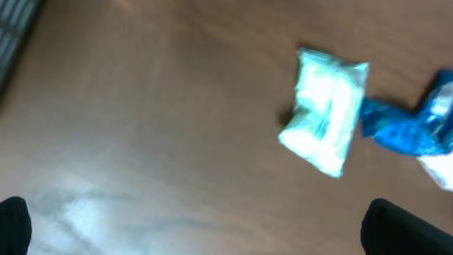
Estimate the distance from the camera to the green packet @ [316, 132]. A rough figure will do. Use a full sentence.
The green packet @ [316, 132] appears at a camera distance of 35 cm.
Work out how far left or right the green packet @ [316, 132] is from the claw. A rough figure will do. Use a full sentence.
The left/right displacement of the green packet @ [316, 132] relative to the tool tip is 12 cm right.
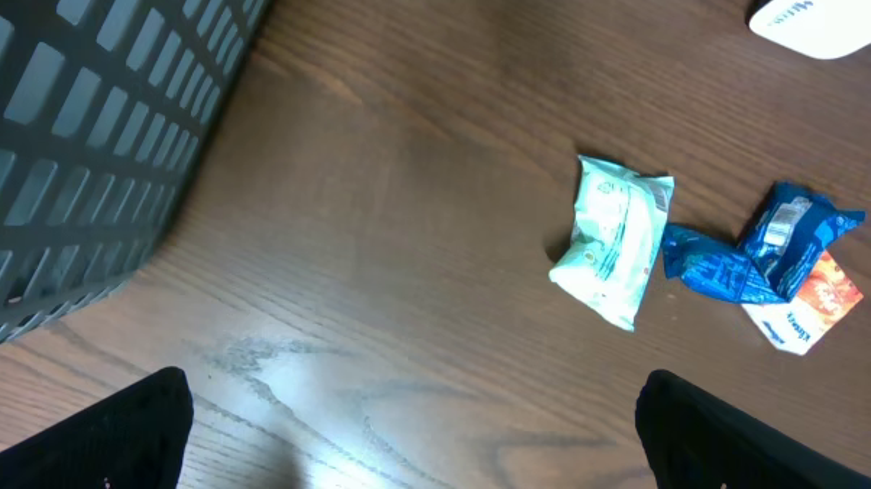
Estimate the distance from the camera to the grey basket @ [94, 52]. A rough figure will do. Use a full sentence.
The grey basket appears at a camera distance of 18 cm.
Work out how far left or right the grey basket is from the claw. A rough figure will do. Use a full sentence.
The left/right displacement of the grey basket relative to the tool tip is 12 cm left.
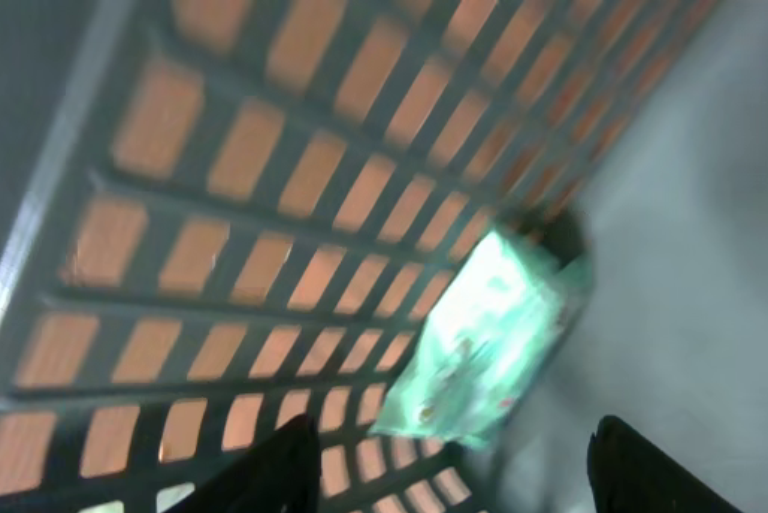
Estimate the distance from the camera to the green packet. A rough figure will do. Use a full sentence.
The green packet appears at a camera distance of 23 cm.
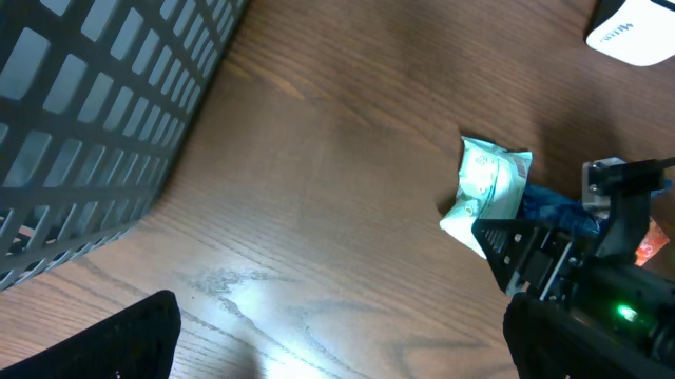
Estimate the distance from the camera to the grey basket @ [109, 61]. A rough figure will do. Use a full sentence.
The grey basket appears at a camera distance of 18 cm.
